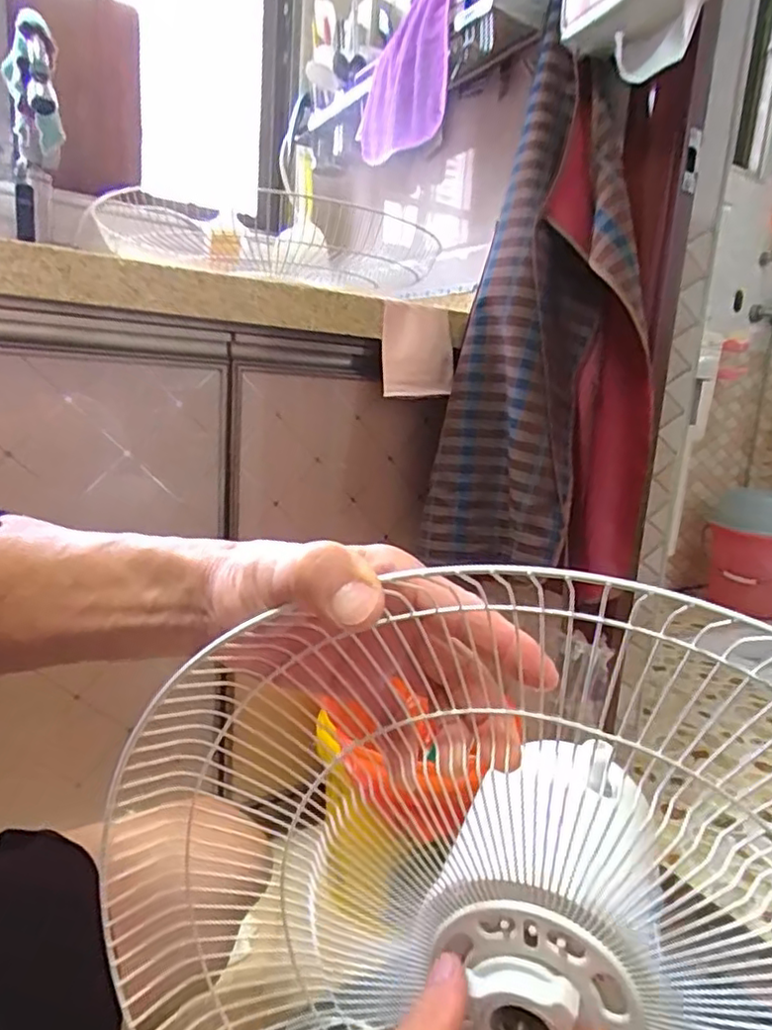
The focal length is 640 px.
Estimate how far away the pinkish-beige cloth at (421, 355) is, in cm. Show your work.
Endpoints: (415, 303), (415, 398)
True size: about 12.7 cm
Apparent size = 398 - 303 = 95 px
Depth = focal length * true size / apparent size = 640 * 12.7 / 95 = 85.6 cm
